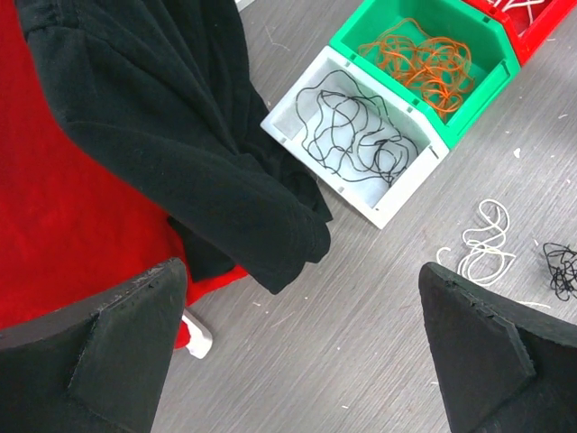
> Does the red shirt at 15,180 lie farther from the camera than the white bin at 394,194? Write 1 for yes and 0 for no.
0
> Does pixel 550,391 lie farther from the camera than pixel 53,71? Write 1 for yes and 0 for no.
0
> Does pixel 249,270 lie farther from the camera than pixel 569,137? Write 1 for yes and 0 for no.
0
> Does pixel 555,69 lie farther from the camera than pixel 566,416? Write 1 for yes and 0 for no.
1
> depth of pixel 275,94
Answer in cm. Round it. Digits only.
54
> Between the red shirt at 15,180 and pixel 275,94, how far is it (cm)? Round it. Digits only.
34
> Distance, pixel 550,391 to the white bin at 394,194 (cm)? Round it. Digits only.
38
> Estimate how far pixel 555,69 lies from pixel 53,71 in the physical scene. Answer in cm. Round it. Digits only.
52
